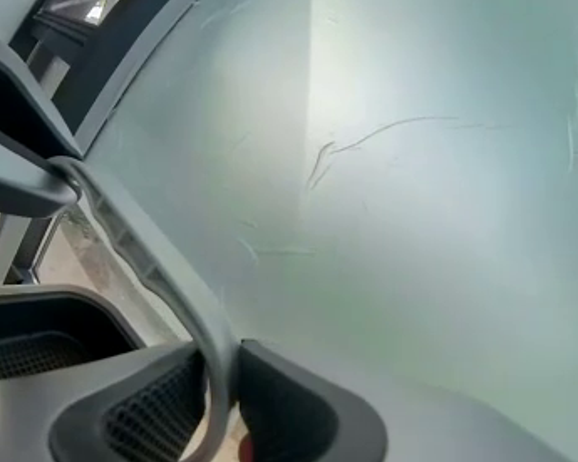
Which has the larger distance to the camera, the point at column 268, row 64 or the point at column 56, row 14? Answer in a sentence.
The point at column 56, row 14 is more distant.
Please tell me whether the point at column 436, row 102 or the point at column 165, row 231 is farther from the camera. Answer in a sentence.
The point at column 165, row 231 is deeper.
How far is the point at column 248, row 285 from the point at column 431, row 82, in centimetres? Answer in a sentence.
I get 41.3 cm.
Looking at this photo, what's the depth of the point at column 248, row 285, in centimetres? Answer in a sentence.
That's 37.6 cm.
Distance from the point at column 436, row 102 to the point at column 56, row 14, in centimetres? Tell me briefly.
About 120.6 cm.
